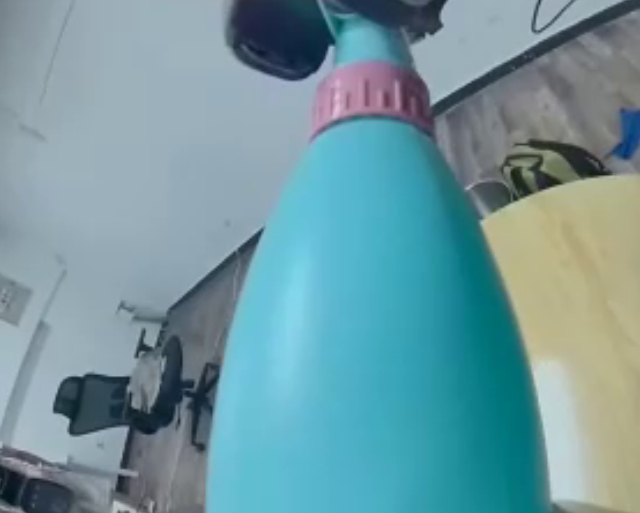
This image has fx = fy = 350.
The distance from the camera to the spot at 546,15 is 1.72 m.
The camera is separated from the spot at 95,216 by 3.45 m.
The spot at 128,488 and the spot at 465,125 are 5.08 m apart.
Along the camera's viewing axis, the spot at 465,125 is 1.95 m out.
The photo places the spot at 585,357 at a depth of 0.28 m.
